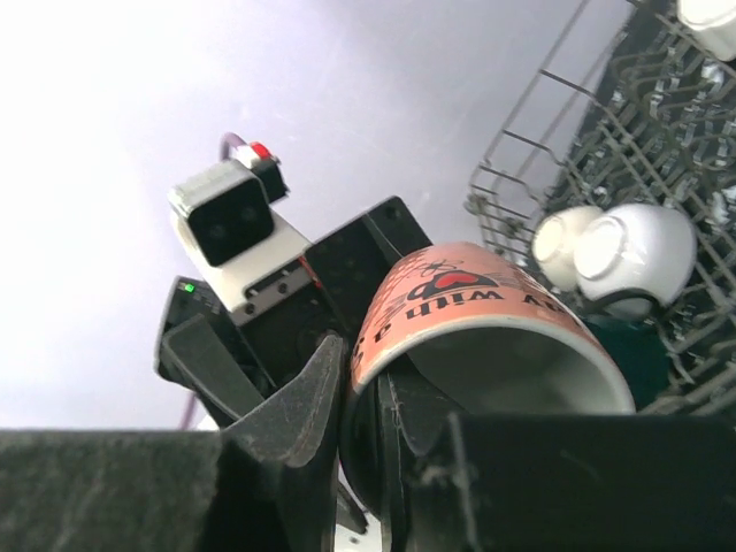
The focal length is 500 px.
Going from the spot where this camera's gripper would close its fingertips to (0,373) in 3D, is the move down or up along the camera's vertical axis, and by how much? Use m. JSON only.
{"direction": "down", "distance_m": 0.124}

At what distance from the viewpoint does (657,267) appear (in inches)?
16.34

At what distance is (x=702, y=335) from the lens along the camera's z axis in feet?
1.29

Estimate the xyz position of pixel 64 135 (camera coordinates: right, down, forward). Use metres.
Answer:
(-0.382, -0.177, 0.624)

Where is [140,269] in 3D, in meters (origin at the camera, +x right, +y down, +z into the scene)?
(-0.318, -0.009, 0.695)

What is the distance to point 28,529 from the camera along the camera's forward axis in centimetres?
3.0

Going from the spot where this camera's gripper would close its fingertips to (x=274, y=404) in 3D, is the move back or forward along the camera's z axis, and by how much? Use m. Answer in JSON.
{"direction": "back", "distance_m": 0.057}

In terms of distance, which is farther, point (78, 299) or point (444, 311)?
point (78, 299)

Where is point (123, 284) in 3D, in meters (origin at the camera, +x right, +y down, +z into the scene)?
(-0.345, 0.012, 0.699)

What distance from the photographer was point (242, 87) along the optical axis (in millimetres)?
628

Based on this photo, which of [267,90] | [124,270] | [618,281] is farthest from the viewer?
[124,270]

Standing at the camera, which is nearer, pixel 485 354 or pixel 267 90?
pixel 485 354

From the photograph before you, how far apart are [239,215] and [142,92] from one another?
1.523 feet

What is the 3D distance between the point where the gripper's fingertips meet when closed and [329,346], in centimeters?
1.9

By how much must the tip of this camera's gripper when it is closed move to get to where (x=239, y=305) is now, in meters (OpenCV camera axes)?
(-0.058, -0.004, 0.109)

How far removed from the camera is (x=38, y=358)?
725mm

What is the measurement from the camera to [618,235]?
437 mm

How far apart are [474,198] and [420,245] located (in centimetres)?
47.3

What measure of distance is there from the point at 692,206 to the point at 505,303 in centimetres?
43.0

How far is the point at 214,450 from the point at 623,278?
0.45m

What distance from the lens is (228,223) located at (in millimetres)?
253

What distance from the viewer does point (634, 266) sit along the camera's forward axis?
1.380ft

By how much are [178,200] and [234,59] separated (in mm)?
446

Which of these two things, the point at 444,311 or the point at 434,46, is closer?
the point at 444,311

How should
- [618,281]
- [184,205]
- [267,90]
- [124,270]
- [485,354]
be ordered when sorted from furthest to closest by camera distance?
1. [124,270]
2. [267,90]
3. [618,281]
4. [184,205]
5. [485,354]

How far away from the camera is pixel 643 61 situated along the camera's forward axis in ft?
1.82

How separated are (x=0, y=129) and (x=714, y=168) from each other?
78.5 cm
